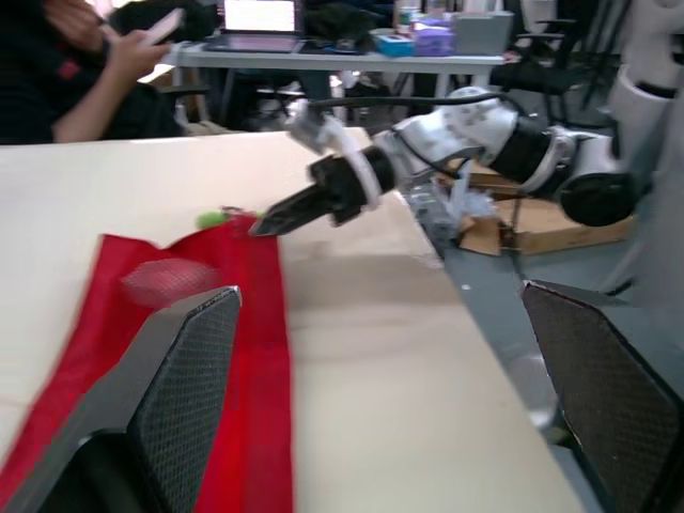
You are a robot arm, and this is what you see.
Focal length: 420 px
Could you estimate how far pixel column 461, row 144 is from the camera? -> 37.1cm
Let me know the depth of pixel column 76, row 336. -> 31.8cm
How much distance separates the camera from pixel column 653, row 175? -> 32.7cm
